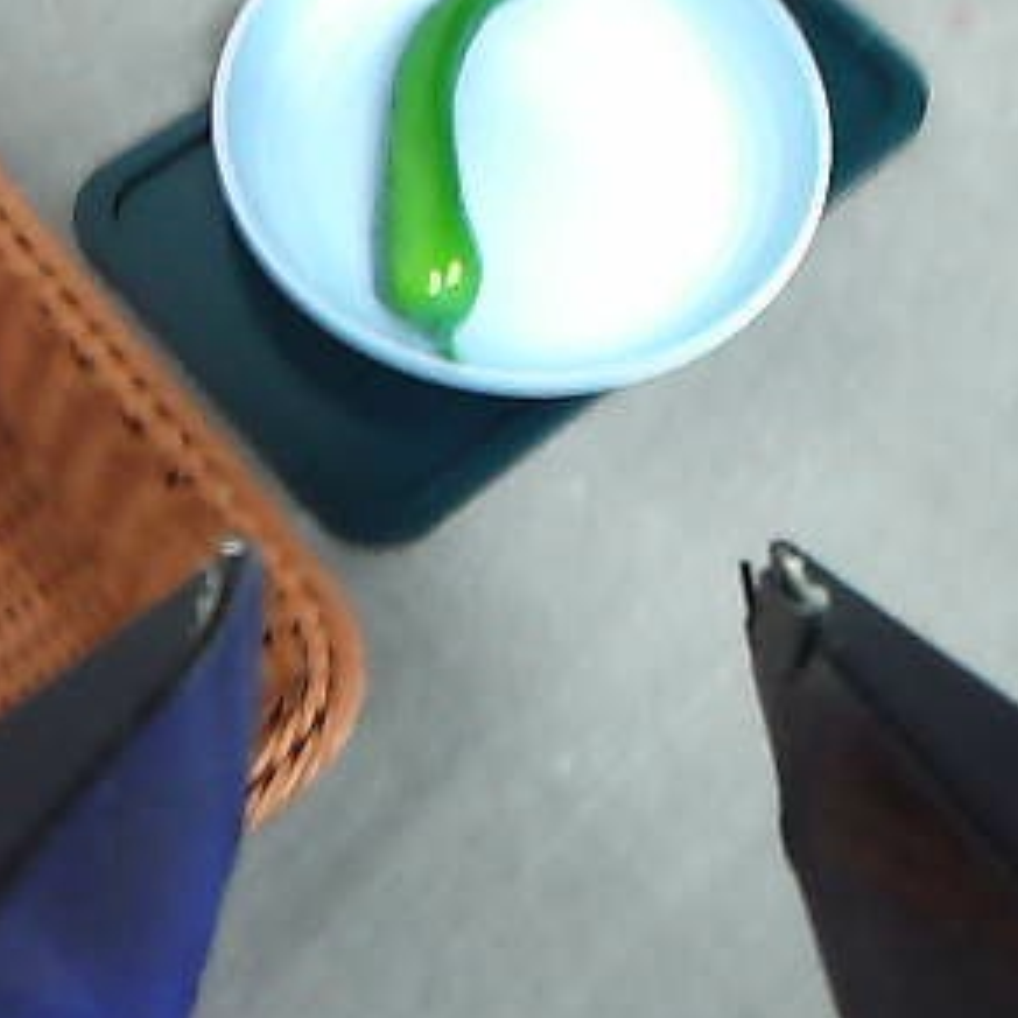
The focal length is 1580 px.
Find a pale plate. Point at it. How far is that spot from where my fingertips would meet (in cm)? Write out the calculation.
Where the fingertips would meet: at (512, 599), depth ≈ 13.3 cm
Pale plate: at (638, 103), depth ≈ 55.6 cm
Ahead = object depth - fingertip depth = 55.6 - 13.3 = 42.3 cm
Right of the fingertips ≈ 4.4 cm
Down from the fingertips ≈ -8.8 cm
Straight-line distance = √(ahead² + right² + down²) = √(42.3² + 4.4² + (-8.8)²) = 43.4 cm
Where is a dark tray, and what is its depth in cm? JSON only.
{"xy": [383, 449], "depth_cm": 48.5}
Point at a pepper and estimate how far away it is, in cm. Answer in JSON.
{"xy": [428, 250], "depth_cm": 49.4}
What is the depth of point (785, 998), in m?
0.423
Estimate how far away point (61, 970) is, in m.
0.088
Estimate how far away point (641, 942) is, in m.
0.427
